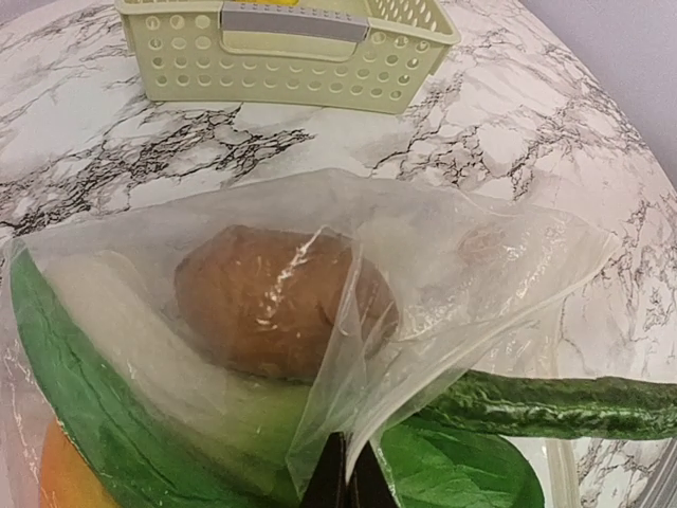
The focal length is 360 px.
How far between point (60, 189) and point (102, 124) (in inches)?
2.21

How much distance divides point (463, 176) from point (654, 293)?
25.5 centimetres

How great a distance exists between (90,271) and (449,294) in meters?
0.202

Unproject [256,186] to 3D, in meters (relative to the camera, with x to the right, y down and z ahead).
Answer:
(-0.053, -0.044, 0.205)

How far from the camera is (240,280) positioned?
0.150 m

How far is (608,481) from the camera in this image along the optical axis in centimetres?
18.5

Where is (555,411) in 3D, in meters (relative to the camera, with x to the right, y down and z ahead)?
(0.074, 0.053, 0.103)

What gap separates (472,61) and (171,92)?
304 mm

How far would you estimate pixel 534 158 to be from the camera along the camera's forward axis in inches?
11.45

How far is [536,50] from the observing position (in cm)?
41.2

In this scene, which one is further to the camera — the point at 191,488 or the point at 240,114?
the point at 240,114

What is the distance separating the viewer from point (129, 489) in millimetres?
116

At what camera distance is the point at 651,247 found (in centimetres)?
30.5

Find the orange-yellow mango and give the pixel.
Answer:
(59, 476)

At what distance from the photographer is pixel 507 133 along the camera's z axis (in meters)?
0.293

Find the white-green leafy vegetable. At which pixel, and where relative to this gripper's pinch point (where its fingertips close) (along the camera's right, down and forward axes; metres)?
[115,364], offset (-0.111, -0.003, 0.050)

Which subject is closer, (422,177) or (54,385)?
(54,385)

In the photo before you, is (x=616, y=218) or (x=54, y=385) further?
(x=616, y=218)

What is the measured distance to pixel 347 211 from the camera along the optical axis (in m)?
0.210
